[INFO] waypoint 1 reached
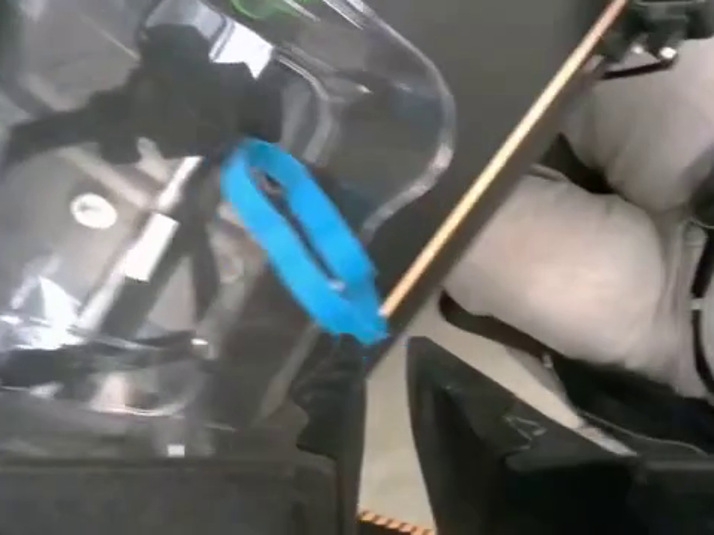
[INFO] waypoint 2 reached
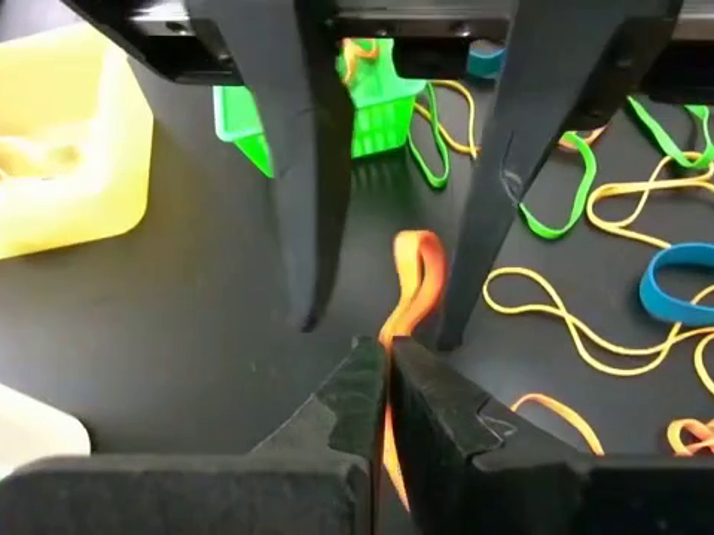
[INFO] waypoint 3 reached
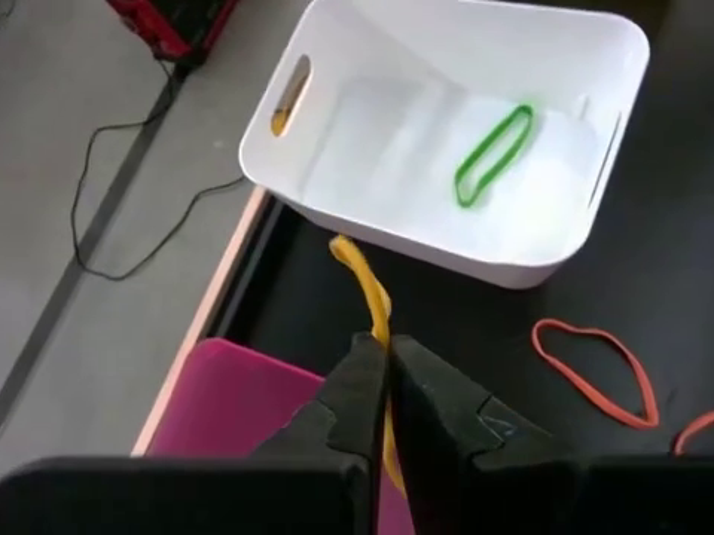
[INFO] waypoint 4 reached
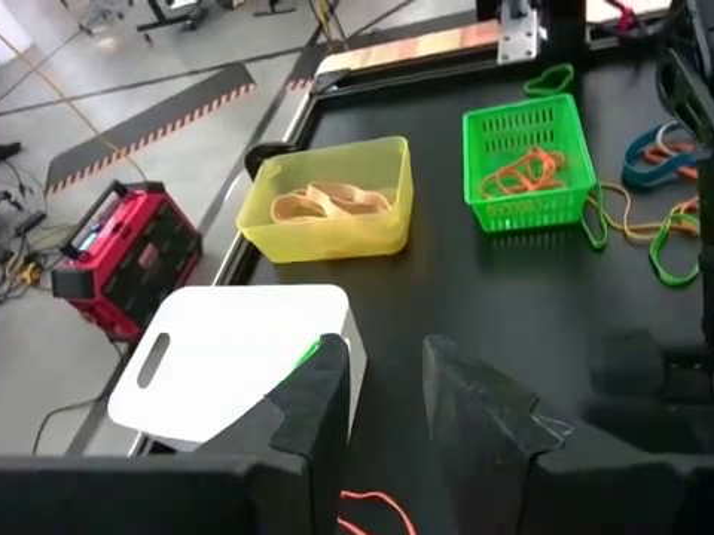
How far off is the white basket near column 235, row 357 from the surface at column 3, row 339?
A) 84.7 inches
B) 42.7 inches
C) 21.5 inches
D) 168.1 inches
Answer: A)
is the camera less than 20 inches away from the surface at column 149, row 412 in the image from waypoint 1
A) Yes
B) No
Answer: A)
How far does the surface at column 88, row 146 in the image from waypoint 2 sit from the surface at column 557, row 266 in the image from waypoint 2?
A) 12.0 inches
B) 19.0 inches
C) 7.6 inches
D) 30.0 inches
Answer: A)
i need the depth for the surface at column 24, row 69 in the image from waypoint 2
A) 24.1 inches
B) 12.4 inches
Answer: B)
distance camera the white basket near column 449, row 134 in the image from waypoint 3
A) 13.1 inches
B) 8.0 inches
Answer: A)
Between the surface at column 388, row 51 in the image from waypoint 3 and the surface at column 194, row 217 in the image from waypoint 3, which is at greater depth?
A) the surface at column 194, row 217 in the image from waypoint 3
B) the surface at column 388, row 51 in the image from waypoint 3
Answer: A)
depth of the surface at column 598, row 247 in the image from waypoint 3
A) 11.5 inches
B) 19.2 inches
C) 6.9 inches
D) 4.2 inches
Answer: A)
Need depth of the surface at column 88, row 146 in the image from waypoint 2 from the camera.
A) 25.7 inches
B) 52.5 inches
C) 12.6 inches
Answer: C)
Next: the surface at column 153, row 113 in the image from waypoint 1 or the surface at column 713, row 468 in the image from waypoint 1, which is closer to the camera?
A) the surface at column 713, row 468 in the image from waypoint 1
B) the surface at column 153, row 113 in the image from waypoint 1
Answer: A)
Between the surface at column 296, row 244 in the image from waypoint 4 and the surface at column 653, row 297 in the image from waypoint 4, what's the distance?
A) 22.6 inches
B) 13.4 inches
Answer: B)
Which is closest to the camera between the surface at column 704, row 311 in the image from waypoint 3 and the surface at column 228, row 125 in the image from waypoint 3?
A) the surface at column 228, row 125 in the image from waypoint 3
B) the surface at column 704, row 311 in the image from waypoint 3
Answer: B)
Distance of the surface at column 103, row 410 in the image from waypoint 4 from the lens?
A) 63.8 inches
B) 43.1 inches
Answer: A)
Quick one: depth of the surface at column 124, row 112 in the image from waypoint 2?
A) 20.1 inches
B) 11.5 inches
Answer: B)
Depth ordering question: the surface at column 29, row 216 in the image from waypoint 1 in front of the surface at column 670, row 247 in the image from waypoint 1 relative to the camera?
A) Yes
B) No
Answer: A)
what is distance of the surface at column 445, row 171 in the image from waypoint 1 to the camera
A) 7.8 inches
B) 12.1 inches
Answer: B)
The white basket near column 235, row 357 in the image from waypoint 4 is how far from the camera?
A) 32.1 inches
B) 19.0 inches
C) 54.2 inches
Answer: B)
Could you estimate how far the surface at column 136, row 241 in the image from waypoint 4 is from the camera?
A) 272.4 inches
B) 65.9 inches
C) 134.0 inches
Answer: B)
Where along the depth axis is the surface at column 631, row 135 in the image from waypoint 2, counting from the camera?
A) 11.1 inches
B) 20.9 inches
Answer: A)
